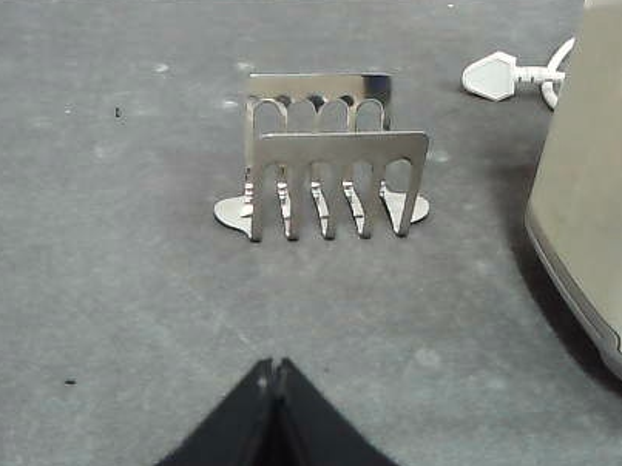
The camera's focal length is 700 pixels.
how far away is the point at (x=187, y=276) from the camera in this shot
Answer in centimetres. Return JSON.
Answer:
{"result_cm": 32}
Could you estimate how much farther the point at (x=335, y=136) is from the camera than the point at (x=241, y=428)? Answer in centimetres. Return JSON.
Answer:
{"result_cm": 21}
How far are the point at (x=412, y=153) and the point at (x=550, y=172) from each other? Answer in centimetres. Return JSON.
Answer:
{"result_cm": 6}
